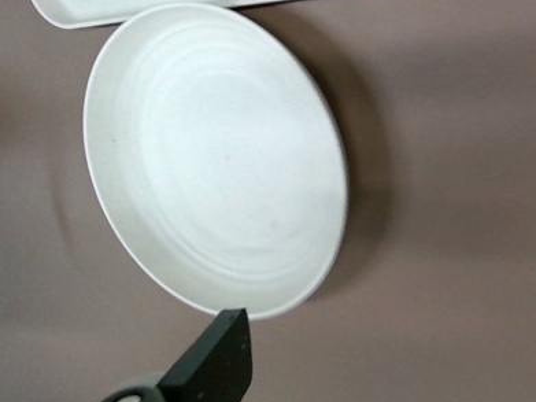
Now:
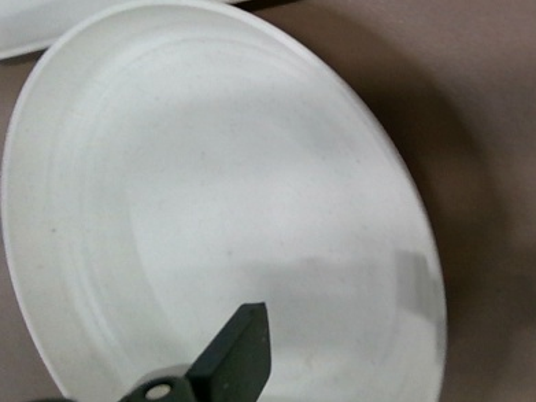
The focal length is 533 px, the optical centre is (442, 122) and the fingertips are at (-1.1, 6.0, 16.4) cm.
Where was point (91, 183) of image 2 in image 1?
[139, 111]
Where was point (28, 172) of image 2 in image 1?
[100, 101]
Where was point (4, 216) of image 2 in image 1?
[85, 129]
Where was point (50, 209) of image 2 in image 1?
[112, 126]
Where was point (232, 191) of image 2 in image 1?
[230, 120]
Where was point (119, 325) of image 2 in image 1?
[156, 202]
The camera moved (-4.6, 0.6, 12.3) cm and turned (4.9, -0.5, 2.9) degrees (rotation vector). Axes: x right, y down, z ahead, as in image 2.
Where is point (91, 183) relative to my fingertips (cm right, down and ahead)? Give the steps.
Same point in image 1: (139, 111)
Lens distortion: small
With the camera's turn undone = (139, 111) rotated by (-4.9, 0.5, -2.9) degrees = (145, 172)
Shift in x = 145 − 91 = 54 px
Pixels from centre = 145 − 442 = -297 px
Depth = (focal length × move right − pixels from centre × move ahead) / shift = (533 × (-4.6) − (-297) × 12.3) / 54 = (-2451.8 − (-3653.1)) / 54 = 1201.3 / 54 = 22.2 cm
Right of the camera ≈ -14.8 cm
Down from the camera ≈ 2.5 cm
From the fingertips = (right, down, depth) − fingertips = (-14.8, 2.5, 22.2) − (-1.1, 6.0, 16.4) = (-13.7, -3.5, 5.8) cm
If I closed now, would that point be between the fingertips? no
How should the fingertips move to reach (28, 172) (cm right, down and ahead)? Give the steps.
Same point in image 1: (100, 101)
Lens distortion: small
With the camera's turn undone = (100, 101) rotated by (-4.9, 0.5, -2.9) degrees = (106, 164)
Shift in x = 106 − 28 = 78 px
Pixels from centre = 106 − 442 = -336 px
Depth = (focal length × move right − pixels from centre × move ahead) / shift = (533 × (-4.6) − (-336) × 12.3) / 78 = (-2451.8 − (-4132.8)) / 78 = 1681 / 78 = 21.6 cm
Right of the camera ≈ -17.1 cm
Down from the camera ≈ 2.0 cm
From the fingertips = (right, down, depth) − fingertips = (-17.1, 2.0, 21.6) − (-1.1, 6.0, 16.4) = (-16.0, -4.0, 5.2) cm
If I closed now, would that point be between the fingertips? no
